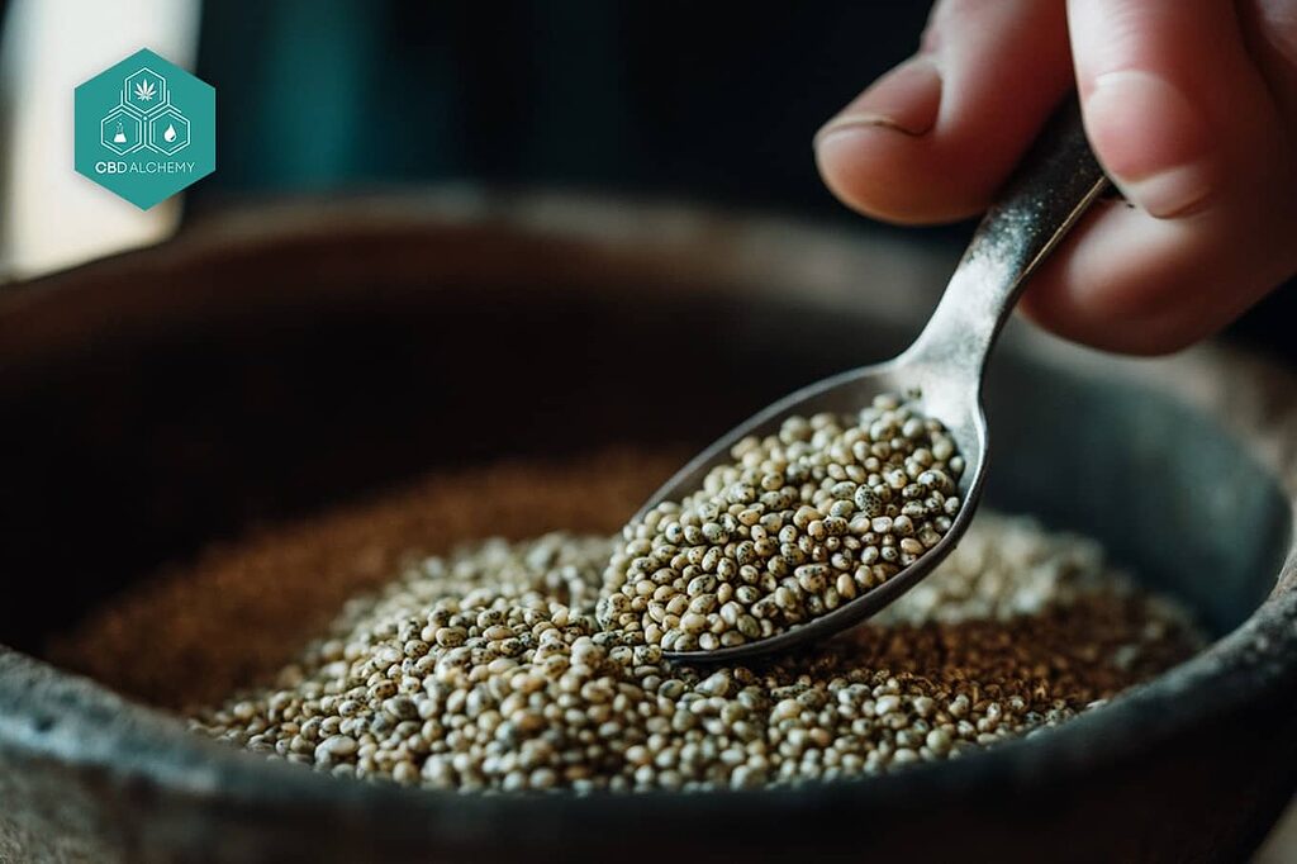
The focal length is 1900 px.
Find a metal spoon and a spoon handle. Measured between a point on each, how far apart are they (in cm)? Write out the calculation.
Metal spoon: pixel (937, 355), depth ≈ 23.1 cm
Spoon handle: pixel (1013, 245), depth ≈ 22.6 cm
Gap across the image ≈ 1.5 cm
Depth gap = 23.1 - 22.6 = 0.5 cm
Total distance = √(gap across the image² + depth gap²) = √(1.5² + 0.5²) = 1.6 cm
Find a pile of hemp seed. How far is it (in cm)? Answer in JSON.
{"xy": [659, 722], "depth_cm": 19.5}
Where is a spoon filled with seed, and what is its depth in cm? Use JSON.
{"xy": [845, 461], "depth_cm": 22.1}
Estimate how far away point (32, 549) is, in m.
0.257
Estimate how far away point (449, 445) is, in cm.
30.3
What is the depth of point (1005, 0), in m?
0.234
